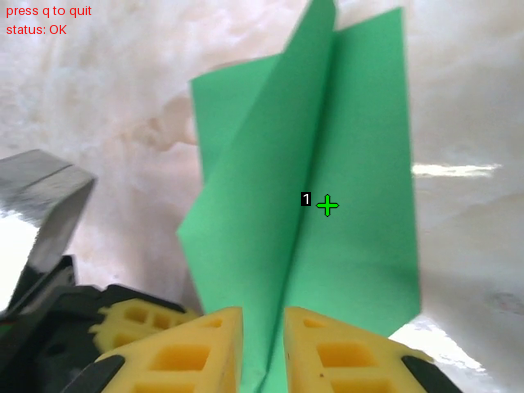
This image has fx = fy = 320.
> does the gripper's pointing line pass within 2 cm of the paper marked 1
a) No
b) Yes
a) No
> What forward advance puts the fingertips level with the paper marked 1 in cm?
4 cm.
